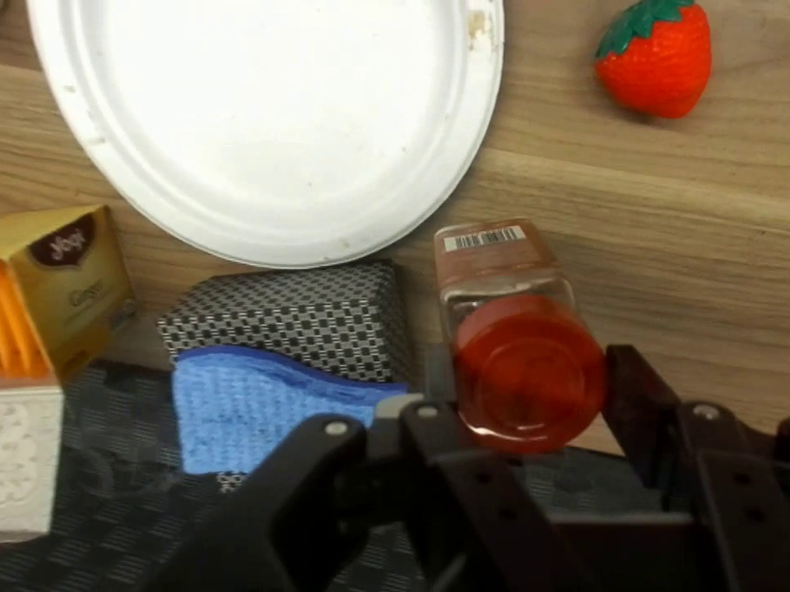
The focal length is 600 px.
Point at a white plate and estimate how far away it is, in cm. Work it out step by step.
Position in the image: (277, 117)
Opposite edges: (74, 134), (484, 134)
Apparent size = 484 − 74 = 410 px
True size ≈ 20.3 cm
Depth = focal length × true size ÷ apparent size = 600 × 20.3 ÷ 410 = 29.7 cm
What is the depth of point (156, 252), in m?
0.349
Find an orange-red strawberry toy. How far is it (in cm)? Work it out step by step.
Position in the image: (654, 48)
Opposite edges: (596, 59), (711, 59)
Apparent size = 711 − 596 = 115 px
True size ≈ 4.5 cm
Depth = focal length × true size ÷ apparent size = 600 × 4.5 ÷ 115 = 23.5 cm
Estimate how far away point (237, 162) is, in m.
0.317
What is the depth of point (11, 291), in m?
0.278
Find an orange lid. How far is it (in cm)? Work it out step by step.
Position in the image: (530, 358)
Opposite edges: (527, 293), (533, 452)
Apparent size = √((533 − 527)² + (452 − 293)²) = 159 px
True size ≈ 4.2 cm
Depth = focal length × true size ÷ apparent size = 600 × 4.2 ÷ 159 = 15.8 cm
